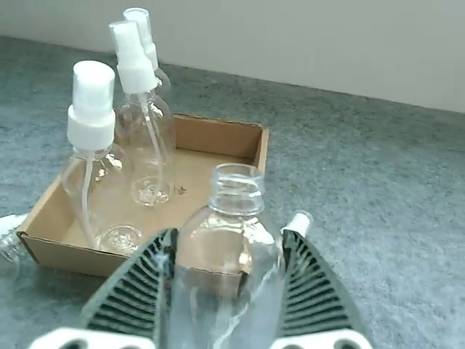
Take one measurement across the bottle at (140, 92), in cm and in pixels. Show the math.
Physical size ≈ 14.8 cm
Endpoints: (133, 21), (153, 206)
Size in pixels = √((153 − 133)² + (206 − 21)²) = 186 px
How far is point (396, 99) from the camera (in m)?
0.450
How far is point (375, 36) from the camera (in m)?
0.401
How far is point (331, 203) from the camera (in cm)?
30.8
